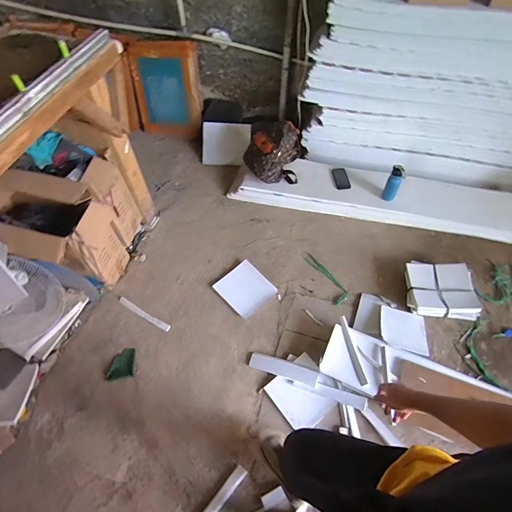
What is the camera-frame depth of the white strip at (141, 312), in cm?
145.0
